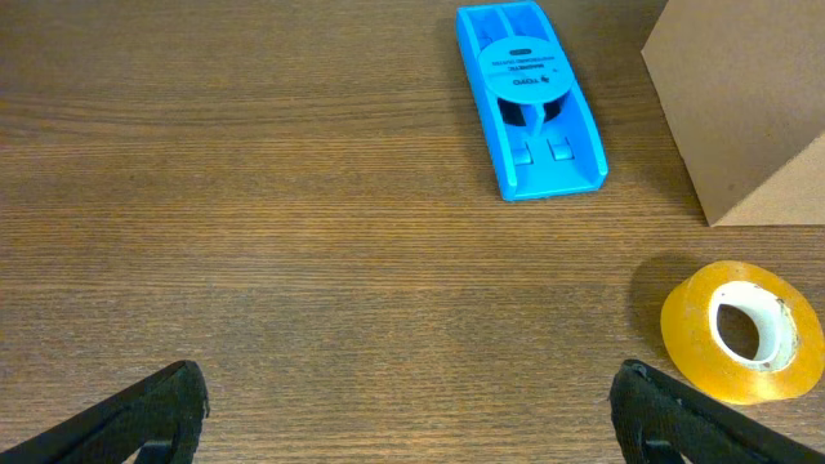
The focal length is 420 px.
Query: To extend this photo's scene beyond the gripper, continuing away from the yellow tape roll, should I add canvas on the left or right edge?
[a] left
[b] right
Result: a
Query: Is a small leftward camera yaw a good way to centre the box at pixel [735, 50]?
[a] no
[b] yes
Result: a
